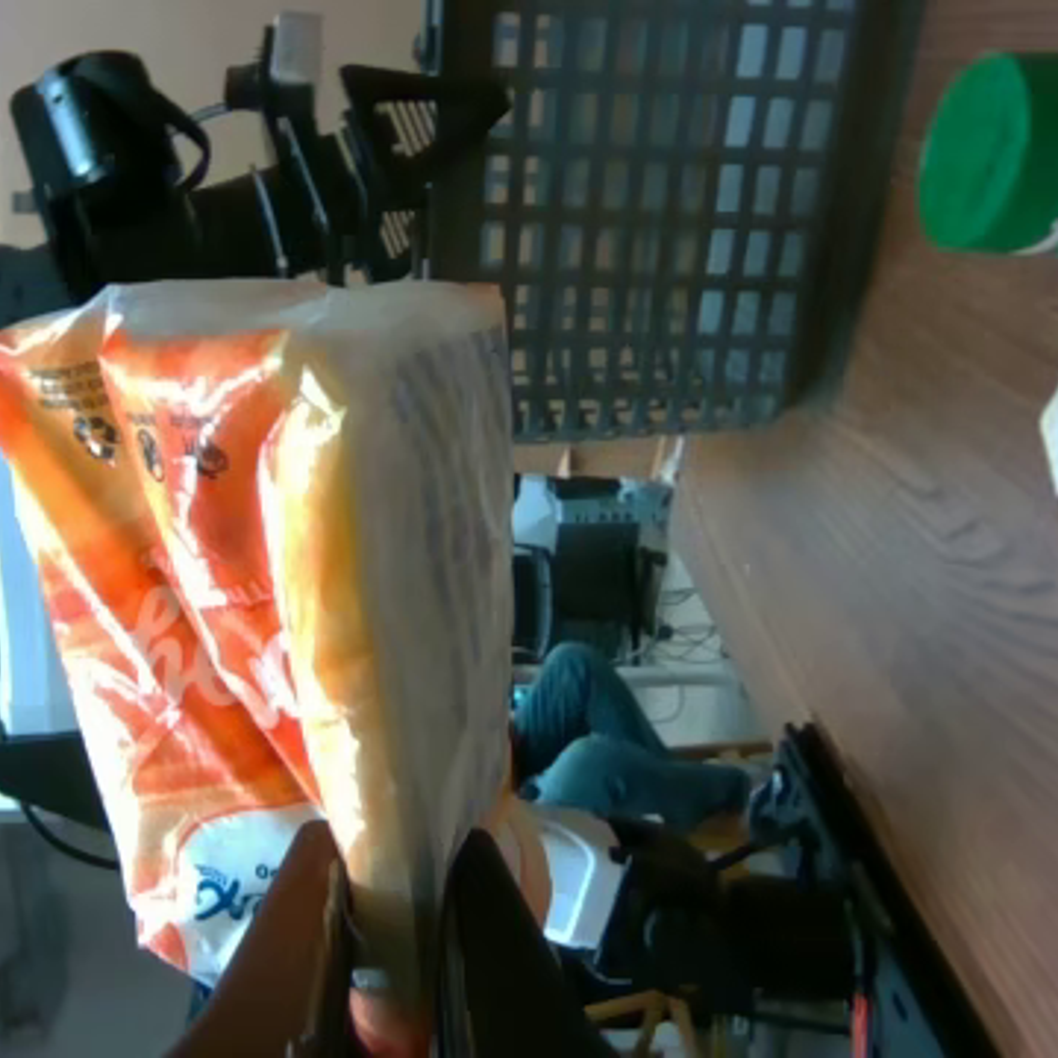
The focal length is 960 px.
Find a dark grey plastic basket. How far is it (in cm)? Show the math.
Location: (639, 207)
Edge pixels: (433, 220), (827, 220)
Apparent span = 827 - 433 = 394 px
Real span: about 23.5 cm
Distance from the camera = focal length * real span / apparent span = 960 * 23.5 / 394 = 57.3 cm
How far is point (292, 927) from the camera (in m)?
0.07
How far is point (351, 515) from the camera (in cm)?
7.0
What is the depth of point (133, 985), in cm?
468.0
